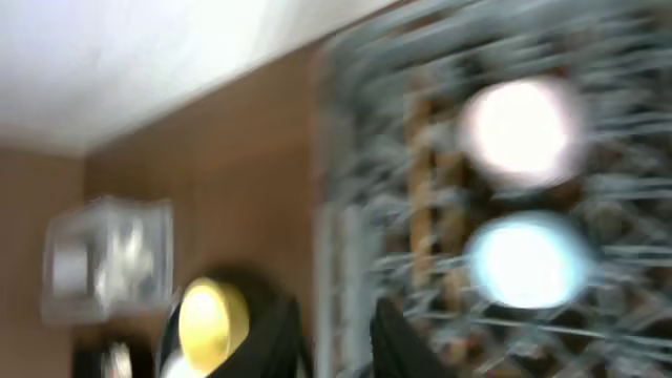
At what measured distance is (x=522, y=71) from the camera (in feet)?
1.019

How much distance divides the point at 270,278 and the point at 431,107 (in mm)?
315

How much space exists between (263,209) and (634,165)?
0.424 meters

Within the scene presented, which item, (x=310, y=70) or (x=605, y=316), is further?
(x=310, y=70)

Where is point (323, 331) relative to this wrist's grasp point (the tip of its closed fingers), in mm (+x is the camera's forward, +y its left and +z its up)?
(210, 8, -94)

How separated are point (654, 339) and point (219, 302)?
44.7cm

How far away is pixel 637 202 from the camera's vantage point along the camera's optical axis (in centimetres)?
25.5

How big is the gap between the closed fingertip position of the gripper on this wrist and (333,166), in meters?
0.249

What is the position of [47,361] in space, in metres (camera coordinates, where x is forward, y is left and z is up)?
(0.784, 0.662, -0.404)

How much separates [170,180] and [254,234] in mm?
271

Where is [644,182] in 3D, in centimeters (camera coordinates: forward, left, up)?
(25.4, -23.4, 0.4)

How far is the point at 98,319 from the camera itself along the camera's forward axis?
0.779 m

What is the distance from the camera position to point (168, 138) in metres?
0.699

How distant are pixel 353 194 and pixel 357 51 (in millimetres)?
147

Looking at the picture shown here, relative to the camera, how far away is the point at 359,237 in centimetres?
35.7

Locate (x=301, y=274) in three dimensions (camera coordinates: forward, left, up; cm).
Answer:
(45.3, 4.1, -11.5)

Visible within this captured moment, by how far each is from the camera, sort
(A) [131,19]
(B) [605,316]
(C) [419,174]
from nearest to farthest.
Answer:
(B) [605,316] → (C) [419,174] → (A) [131,19]

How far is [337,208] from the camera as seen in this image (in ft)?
1.113

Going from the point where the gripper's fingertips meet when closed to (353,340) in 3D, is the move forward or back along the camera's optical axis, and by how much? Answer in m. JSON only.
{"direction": "forward", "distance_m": 0.237}

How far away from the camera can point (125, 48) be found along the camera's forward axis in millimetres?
502

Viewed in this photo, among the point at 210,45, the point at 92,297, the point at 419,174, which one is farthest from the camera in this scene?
the point at 92,297

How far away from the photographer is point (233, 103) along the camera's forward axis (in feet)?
1.924

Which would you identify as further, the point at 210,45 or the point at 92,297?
the point at 92,297

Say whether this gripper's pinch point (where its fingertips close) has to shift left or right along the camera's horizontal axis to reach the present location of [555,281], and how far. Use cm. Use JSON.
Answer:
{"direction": "right", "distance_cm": 13.2}

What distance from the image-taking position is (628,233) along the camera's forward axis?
0.256m

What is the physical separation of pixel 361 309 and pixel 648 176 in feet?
0.863

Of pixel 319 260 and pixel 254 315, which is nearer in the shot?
pixel 319 260
